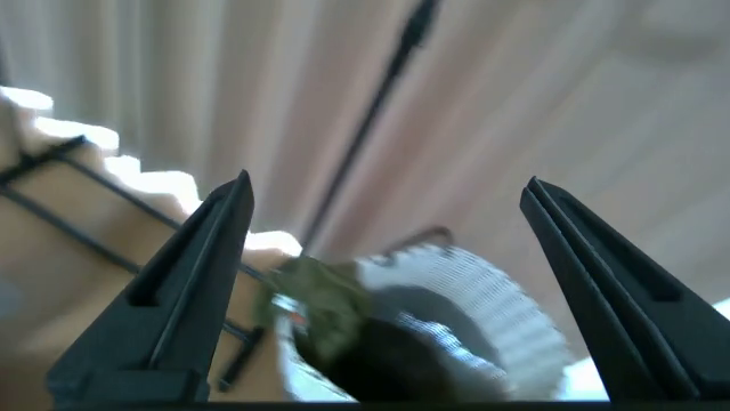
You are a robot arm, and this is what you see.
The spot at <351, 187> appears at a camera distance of 90.7 cm.
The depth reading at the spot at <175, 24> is 72.8 cm.
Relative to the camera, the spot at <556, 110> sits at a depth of 68.0 cm.
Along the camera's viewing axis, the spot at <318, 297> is 51.6 cm out.
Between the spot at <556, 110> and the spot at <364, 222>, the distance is 50.5 cm.
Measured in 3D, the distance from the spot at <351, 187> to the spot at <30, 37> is 81.7 cm.
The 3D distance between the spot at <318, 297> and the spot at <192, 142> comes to 64.0 cm.
